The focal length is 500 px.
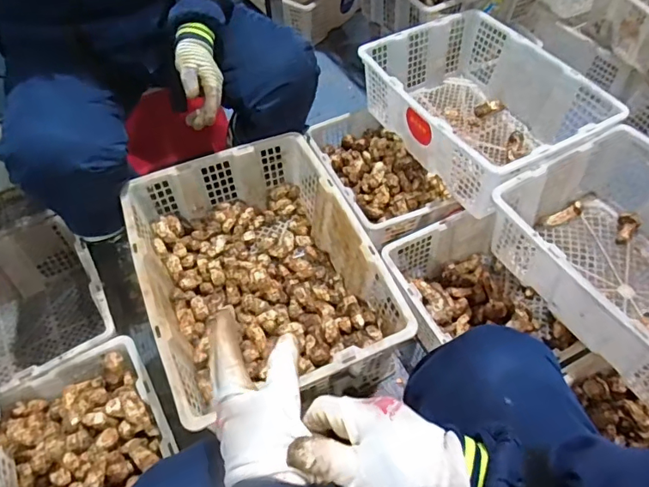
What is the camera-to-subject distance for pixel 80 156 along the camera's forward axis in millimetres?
755

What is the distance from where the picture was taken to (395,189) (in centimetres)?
113.1

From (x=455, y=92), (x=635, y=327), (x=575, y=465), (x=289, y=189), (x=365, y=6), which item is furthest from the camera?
(x=365, y=6)

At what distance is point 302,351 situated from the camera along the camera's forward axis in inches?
30.69

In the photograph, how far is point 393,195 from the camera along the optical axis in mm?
1130

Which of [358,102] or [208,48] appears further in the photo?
[358,102]

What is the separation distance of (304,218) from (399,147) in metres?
0.306

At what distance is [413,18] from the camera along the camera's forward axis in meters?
1.269

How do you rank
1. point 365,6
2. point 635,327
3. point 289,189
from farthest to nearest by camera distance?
point 365,6 → point 289,189 → point 635,327

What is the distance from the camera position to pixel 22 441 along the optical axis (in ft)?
2.539

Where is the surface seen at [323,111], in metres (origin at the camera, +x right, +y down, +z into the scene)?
(-0.004, -0.406, 1.534)

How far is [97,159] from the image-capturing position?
775mm

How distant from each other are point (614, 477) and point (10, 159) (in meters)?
0.850

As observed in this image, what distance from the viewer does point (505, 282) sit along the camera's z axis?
1.125 m

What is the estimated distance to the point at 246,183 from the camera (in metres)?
0.983

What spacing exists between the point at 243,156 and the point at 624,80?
1090mm

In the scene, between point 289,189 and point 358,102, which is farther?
point 358,102

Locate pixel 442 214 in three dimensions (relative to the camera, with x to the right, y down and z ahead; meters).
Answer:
(0.268, -0.065, 1.130)

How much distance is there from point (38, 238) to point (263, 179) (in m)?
0.516

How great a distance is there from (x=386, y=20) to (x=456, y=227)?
0.693 m

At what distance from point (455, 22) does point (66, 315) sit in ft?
3.691

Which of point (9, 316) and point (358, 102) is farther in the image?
point (358, 102)

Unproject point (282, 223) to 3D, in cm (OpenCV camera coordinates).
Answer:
(-8.7, -4.1, 102.2)
